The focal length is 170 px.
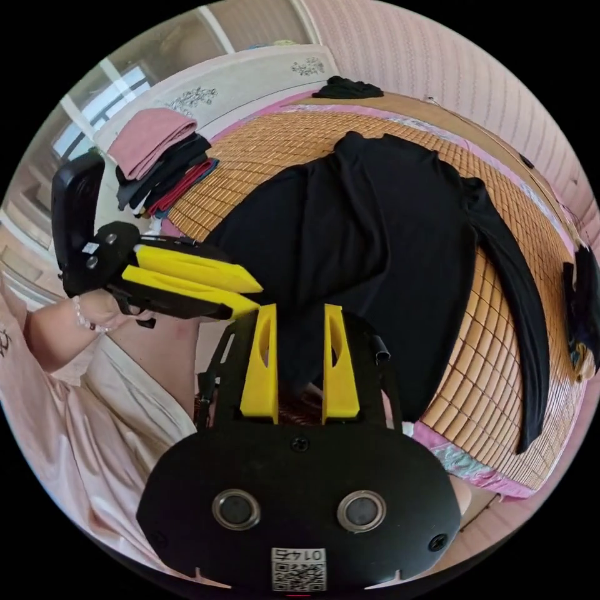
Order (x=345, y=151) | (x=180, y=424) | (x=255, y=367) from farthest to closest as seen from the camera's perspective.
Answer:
1. (x=345, y=151)
2. (x=180, y=424)
3. (x=255, y=367)

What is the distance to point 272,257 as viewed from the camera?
0.821 ft

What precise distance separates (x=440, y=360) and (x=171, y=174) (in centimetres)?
69.2

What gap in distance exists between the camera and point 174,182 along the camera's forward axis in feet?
1.121

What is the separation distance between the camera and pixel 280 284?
0.235 metres

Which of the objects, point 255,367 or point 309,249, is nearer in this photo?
point 255,367

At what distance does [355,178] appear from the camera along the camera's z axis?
26.8 cm

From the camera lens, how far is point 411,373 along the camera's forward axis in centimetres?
17.0

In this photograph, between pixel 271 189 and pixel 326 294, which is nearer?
pixel 326 294

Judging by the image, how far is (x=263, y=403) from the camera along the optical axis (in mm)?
60

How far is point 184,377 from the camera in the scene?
226mm

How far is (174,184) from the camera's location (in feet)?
1.135

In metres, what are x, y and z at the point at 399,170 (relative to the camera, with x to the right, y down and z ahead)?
(0.206, -0.283, 0.263)

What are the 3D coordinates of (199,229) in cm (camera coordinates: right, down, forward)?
(-21.6, -16.3, 31.7)

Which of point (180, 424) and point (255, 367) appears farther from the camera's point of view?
point (180, 424)

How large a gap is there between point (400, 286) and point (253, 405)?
0.700 ft

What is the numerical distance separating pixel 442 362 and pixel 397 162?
39.9cm

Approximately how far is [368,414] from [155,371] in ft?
0.860

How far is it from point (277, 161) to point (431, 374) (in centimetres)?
51.7

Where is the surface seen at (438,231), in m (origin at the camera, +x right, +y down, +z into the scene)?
(0.219, -0.118, 0.211)

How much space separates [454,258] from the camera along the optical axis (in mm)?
193

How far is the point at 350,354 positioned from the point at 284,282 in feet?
0.560

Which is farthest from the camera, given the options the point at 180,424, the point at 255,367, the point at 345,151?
the point at 345,151
